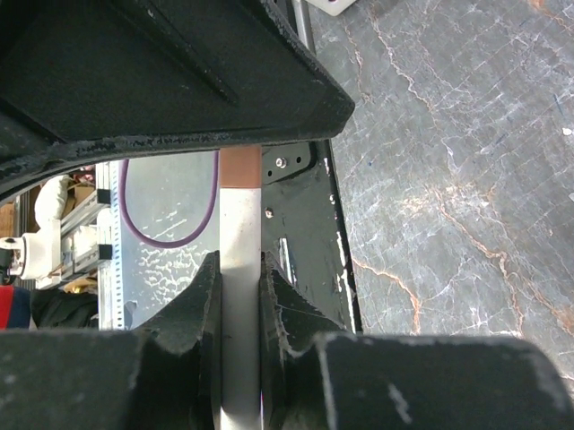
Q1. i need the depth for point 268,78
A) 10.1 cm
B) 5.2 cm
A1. A

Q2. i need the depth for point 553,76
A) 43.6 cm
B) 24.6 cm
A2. B

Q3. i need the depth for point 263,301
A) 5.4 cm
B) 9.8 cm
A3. B

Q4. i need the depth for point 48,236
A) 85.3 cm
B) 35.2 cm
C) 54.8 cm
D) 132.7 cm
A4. A

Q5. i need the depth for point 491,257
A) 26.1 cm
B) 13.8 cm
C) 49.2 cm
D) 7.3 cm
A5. A

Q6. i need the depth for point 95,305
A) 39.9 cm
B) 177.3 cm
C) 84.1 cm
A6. C

